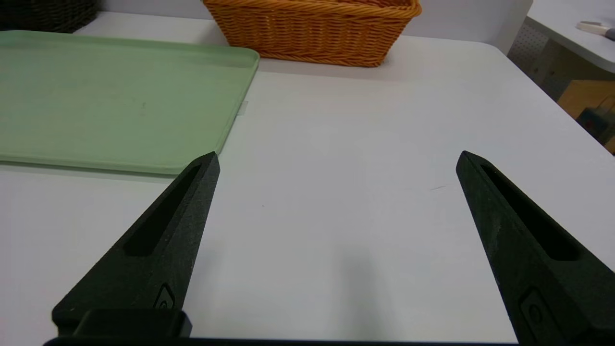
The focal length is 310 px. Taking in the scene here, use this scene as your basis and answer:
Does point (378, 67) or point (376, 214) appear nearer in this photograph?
point (376, 214)

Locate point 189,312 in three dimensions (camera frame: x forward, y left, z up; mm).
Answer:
(181, 71, -80)

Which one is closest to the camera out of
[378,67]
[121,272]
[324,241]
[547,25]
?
[121,272]

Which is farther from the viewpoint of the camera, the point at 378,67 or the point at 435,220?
the point at 378,67

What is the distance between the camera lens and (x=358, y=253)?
8.59 inches

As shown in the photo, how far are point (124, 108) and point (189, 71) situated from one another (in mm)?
103

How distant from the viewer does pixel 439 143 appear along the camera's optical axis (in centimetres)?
32.1

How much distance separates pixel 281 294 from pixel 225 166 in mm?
130

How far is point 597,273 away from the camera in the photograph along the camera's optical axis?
0.068 metres

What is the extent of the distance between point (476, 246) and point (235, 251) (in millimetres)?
174

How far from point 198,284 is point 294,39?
349mm

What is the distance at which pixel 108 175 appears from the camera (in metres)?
0.259

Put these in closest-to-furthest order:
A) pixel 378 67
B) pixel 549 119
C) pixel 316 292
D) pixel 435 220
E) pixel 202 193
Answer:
pixel 202 193, pixel 316 292, pixel 435 220, pixel 549 119, pixel 378 67

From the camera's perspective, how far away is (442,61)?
491 mm

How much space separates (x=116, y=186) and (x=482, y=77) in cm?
48.3

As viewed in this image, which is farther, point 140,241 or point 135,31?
point 135,31

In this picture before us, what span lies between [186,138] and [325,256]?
0.180 metres

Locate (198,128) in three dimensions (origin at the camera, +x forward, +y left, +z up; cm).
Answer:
(31.2, 11.2, 4.7)

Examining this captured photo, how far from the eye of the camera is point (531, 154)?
32.0 centimetres

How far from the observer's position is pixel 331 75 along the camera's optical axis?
42.7 centimetres

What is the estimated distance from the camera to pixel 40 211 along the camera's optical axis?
0.228 m

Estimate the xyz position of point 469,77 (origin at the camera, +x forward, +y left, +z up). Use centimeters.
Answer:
(45.0, -23.1, 14.2)

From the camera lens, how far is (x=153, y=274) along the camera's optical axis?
6.8 centimetres
